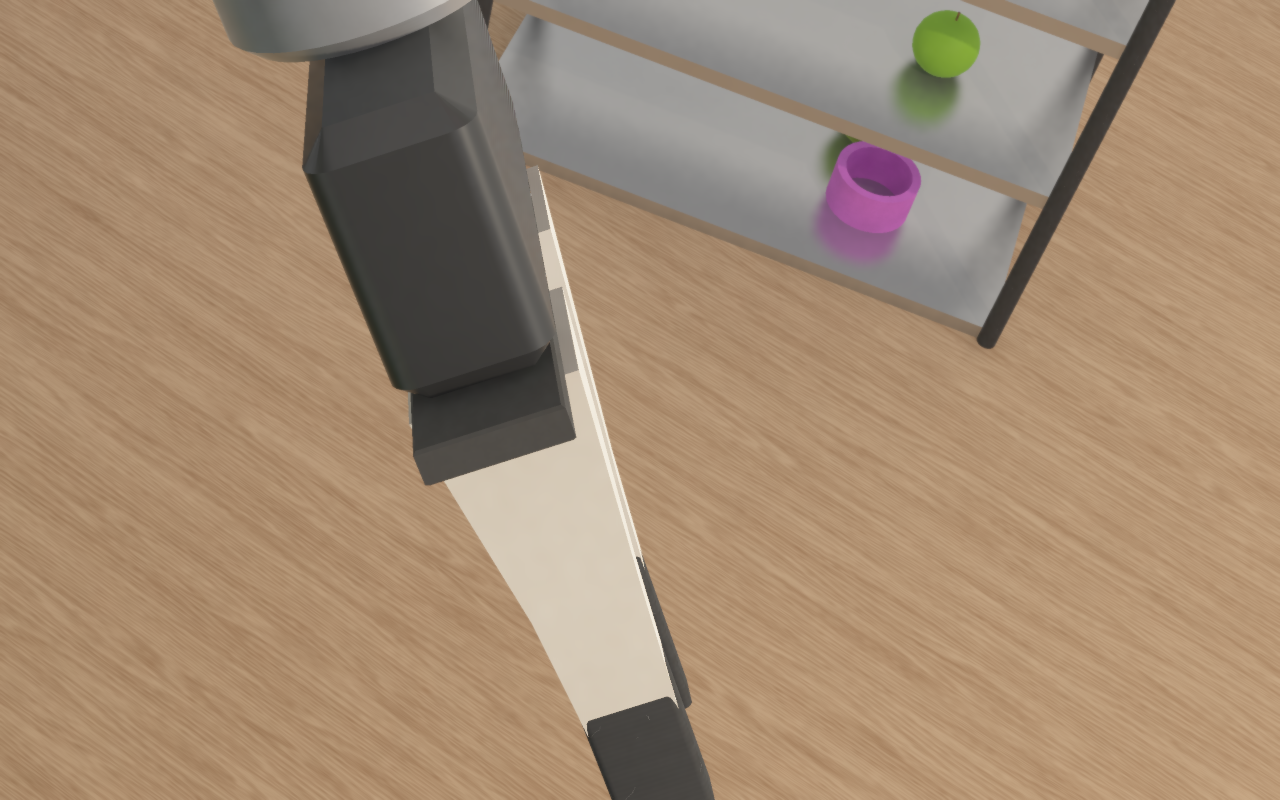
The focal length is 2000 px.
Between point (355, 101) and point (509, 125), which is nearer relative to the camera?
point (355, 101)

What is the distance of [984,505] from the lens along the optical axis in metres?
2.01

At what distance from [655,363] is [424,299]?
5.796ft

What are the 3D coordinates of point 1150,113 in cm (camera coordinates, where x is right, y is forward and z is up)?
(63.1, 247.2, 35.4)

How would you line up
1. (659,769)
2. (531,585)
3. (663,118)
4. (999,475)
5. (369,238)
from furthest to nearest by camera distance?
(663,118) → (999,475) → (659,769) → (531,585) → (369,238)

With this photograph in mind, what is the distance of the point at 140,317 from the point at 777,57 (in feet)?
2.27

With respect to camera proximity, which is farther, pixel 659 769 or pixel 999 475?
pixel 999 475

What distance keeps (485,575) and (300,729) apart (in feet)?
0.77

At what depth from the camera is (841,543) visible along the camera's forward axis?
6.381ft

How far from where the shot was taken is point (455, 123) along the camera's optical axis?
26.6 centimetres

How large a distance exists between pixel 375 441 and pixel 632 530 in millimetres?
1554

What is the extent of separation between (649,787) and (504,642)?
144.5 centimetres

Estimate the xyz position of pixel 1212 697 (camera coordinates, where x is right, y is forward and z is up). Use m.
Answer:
(0.550, 1.920, -0.286)

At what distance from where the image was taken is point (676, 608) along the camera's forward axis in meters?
1.86

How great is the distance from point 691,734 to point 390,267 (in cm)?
12.5

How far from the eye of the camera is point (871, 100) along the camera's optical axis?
6.679ft

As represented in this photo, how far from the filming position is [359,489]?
73.51 inches

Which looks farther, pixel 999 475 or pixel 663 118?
pixel 663 118

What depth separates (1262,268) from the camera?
2.33 metres

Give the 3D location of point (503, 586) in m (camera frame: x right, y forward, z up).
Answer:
(-0.125, 1.832, -0.171)

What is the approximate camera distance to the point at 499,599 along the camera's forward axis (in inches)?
71.74

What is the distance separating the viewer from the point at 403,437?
1.92 m

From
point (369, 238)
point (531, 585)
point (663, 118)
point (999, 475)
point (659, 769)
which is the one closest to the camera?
point (369, 238)
